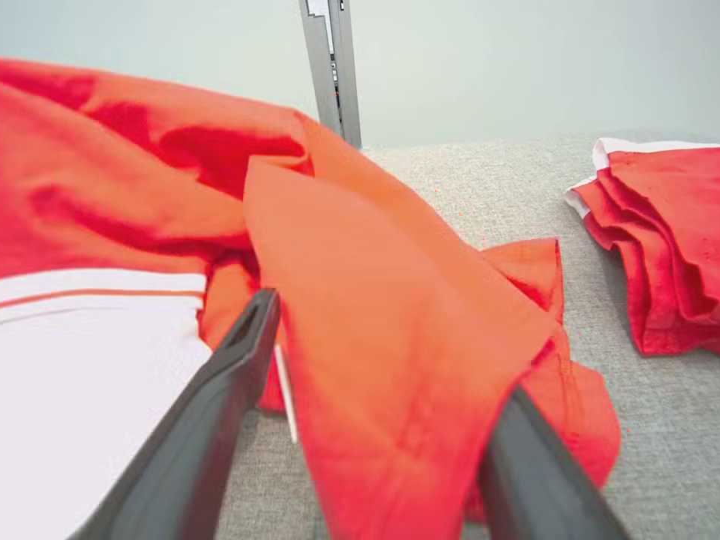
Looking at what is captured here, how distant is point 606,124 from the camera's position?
59.5cm

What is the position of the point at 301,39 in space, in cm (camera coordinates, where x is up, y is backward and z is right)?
(32.8, -51.3, -8.3)

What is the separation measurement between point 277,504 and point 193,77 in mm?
595

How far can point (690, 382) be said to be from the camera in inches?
6.03

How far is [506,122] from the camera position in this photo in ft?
1.950

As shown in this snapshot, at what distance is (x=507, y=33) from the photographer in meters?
0.515

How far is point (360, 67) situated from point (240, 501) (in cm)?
56.6

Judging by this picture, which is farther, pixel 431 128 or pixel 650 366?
pixel 431 128

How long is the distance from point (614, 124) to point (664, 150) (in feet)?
1.546

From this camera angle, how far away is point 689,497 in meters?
0.125

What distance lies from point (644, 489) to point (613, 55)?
0.612m

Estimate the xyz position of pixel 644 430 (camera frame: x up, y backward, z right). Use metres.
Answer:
(-0.060, -0.140, 0.106)

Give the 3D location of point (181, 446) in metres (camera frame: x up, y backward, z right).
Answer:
(-0.031, -0.063, -0.031)

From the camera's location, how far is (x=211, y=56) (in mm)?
520

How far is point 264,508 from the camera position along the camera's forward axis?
0.129 meters

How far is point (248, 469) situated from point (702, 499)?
15.8 cm

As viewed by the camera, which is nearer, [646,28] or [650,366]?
[650,366]

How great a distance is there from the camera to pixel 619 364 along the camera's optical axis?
0.526 feet

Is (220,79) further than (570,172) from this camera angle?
Yes

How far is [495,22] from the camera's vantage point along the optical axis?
0.507m

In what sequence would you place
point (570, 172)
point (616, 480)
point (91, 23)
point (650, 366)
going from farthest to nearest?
point (91, 23), point (570, 172), point (650, 366), point (616, 480)

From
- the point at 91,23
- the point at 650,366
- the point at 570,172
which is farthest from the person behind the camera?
the point at 91,23

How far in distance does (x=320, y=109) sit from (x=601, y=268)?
0.493m
